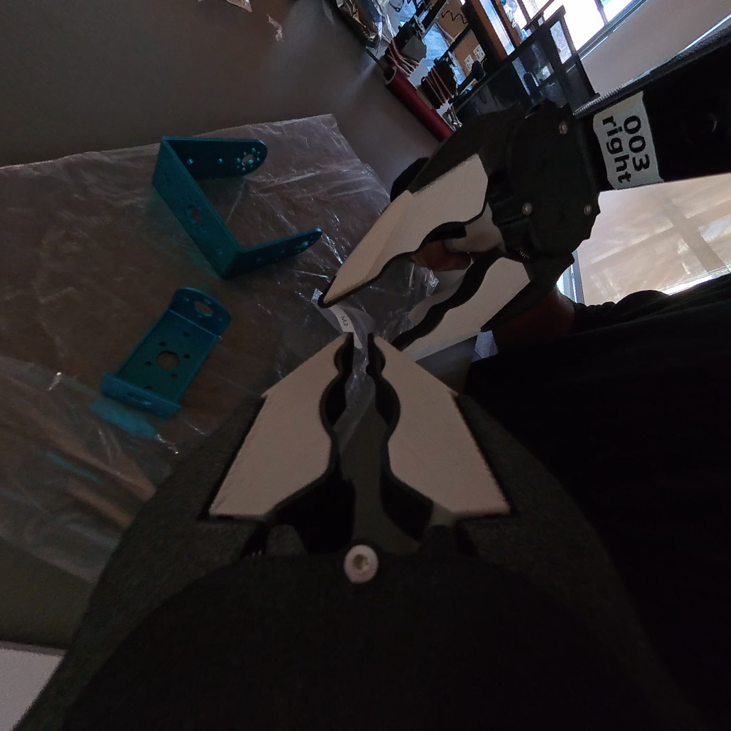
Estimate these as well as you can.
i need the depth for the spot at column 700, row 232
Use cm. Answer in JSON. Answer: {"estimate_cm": 210.2}
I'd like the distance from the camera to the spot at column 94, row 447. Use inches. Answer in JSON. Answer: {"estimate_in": 4.1}
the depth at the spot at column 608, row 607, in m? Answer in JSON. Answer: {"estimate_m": 0.050}
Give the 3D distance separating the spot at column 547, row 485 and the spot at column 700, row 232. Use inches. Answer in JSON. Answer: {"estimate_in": 125.1}
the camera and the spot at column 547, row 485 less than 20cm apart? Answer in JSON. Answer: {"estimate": true}
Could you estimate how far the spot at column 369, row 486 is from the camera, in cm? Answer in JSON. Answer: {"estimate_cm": 17.6}
